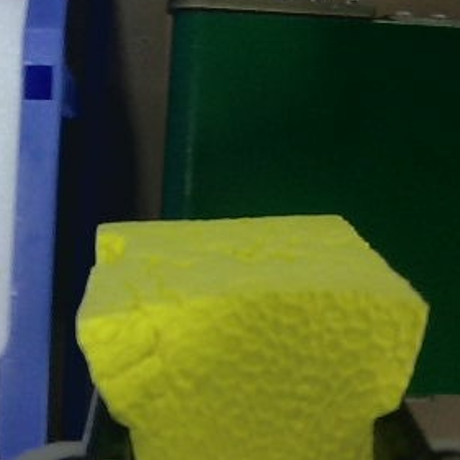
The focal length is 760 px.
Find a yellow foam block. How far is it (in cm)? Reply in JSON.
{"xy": [248, 344], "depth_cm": 13.0}
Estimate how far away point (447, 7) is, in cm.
37.4
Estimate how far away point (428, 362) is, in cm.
29.9
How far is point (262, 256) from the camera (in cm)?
14.8
